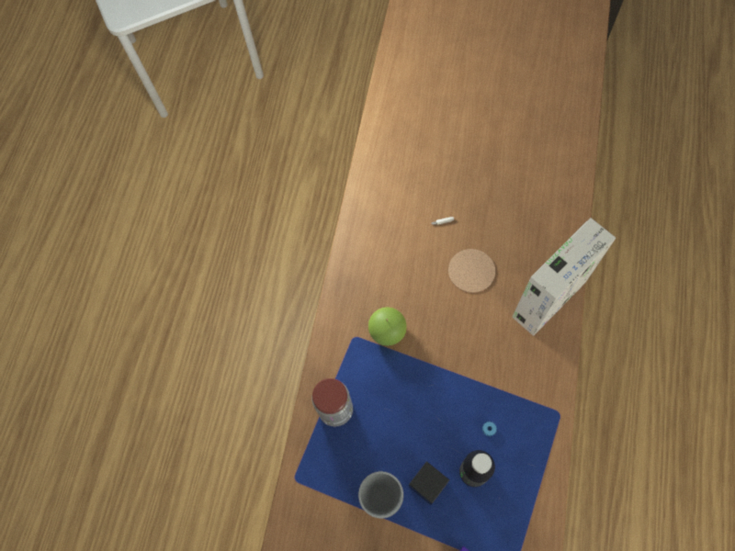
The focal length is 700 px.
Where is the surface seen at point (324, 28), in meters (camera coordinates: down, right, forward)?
(-0.946, -0.164, 2.677)

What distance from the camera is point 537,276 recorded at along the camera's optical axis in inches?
46.08

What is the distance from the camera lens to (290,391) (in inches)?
84.88

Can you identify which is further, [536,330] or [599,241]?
[536,330]

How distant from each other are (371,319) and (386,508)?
0.342 meters

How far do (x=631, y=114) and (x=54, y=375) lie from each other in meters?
2.138

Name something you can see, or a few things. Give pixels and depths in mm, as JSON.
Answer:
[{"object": "cup", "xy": [380, 494], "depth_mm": 1250}, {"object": "coaster", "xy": [471, 270], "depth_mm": 1404}, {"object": "bottle", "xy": [477, 468], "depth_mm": 1132}, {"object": "block", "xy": [428, 483], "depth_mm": 1209}]

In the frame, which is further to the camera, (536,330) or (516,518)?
(536,330)

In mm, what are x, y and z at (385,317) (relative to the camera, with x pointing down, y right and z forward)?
(78, 34, 1309)

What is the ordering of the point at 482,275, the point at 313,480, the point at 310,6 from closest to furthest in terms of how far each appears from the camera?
1. the point at 313,480
2. the point at 482,275
3. the point at 310,6

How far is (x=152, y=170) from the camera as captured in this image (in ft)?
8.115

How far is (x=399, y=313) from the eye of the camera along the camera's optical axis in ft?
4.338

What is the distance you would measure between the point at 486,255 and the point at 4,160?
6.358 ft

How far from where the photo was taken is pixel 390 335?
4.278 ft

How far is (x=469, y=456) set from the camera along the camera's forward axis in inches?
46.16

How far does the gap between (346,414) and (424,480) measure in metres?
0.177

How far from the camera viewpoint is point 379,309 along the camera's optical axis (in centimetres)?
132.7

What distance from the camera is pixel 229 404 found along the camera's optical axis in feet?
7.051
